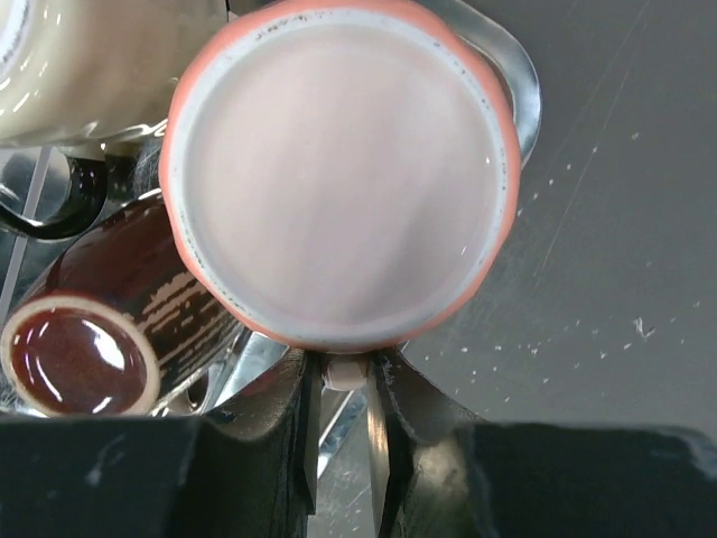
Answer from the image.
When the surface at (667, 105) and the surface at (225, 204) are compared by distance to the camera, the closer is the surface at (225, 204).
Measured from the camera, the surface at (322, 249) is 9 centimetres away.
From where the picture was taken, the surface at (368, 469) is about 23 centimetres away.
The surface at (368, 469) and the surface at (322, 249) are 18 centimetres apart.
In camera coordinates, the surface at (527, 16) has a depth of 16 centimetres.
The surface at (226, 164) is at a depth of 9 centimetres.
